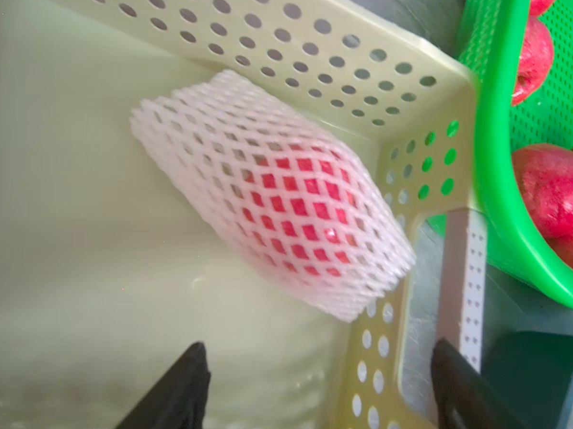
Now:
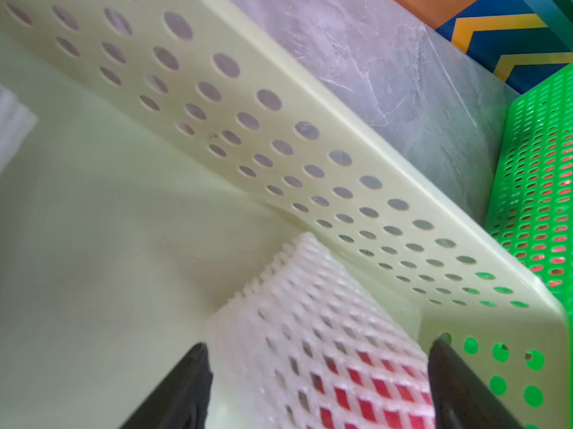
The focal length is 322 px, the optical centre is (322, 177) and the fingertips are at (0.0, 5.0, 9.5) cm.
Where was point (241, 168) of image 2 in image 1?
[152, 22]
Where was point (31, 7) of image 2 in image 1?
out of view
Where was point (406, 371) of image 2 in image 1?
[315, 150]
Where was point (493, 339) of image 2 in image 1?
[425, 131]
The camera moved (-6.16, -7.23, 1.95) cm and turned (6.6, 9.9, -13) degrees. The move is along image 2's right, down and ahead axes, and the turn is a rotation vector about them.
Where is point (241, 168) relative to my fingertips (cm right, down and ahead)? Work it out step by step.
In image 1: (152, 22)
Lens distortion: small
Without the rotation = (152, 22) rotated by (-6.6, -9.9, 13) degrees = (125, 11)
Parallax in y = 11 - 168 = -157 px
Pixels from centre = 11 - 177 = -166 px
Depth = (focal length * move down - pixels from centre * move ahead) / parallax = (322 * (-7.23) - (-166) * 1.95) / (-157) = (-2328.06 - (-323.7)) / (-157) = -2004.36 / (-157) = 12.8 cm
Right of the camera = (x - centre x) * depth / focal length = (241 - 322) * 12.8 / 322 = -3.2 cm
Down from the camera = (y - centre y) * depth / focal length = (168 - 177) * 12.8 / 322 = -0.4 cm
Offset = (right, down, depth) - fingertips = (-3.2, -0.4, 12.8) - (0.0, 5.0, 9.5) = (-3.2, -5.4, 3.3) cm
Between the fingers? no
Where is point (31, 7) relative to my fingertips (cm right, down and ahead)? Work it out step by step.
In image 1: out of view, so can't triangulate
Depth by eye ≈ 9.9 cm
Right of the camera ≈ -9.0 cm
Down from the camera ≈ -4.9 cm
Offset = (right, down, depth) - fingertips = (-9.0, -4.9, 9.9) - (0.0, 5.0, 9.5) = (-9.0, -9.9, 0.4) cm
Between the fingers? no
